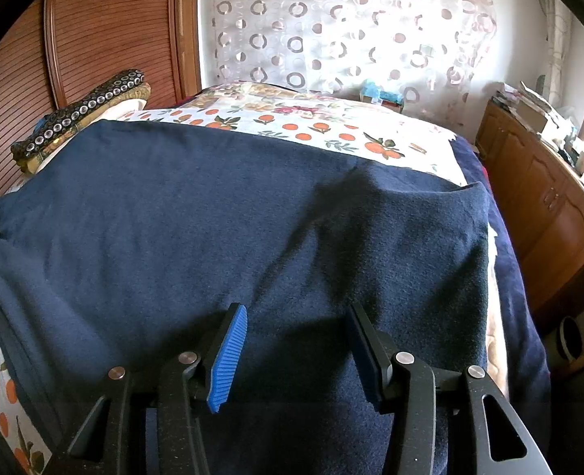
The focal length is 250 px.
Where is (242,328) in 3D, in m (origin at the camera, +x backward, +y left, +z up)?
(-0.109, 0.023, -0.041)

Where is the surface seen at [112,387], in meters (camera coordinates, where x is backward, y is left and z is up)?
(-0.053, 0.056, -0.045)

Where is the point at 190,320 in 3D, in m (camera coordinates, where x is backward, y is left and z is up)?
(-0.125, 0.055, -0.044)

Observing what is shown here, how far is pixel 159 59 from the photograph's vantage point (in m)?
0.821

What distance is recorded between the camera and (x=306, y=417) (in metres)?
0.089

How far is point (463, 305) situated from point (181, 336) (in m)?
0.150

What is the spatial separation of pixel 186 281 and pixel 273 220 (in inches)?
2.70

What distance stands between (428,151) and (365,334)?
37.61 inches

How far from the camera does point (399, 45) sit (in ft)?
4.079

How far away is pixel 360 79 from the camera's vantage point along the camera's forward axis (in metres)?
1.513

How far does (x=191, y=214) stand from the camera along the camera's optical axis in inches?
6.87

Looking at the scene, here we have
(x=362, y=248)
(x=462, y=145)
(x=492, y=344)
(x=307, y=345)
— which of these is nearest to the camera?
(x=307, y=345)

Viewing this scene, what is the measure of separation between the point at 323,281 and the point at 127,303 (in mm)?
118

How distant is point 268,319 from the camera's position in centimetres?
12.4

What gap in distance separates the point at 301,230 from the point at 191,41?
88.12 inches

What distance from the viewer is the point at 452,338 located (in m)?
0.100

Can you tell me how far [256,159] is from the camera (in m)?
0.213

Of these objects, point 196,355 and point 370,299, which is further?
point 370,299

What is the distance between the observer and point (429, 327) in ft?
0.354

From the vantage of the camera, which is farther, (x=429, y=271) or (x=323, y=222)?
(x=323, y=222)

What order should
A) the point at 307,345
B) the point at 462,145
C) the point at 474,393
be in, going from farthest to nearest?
the point at 462,145 > the point at 307,345 > the point at 474,393

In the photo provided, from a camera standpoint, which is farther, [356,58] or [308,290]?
[356,58]

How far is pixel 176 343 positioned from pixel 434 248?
0.499ft
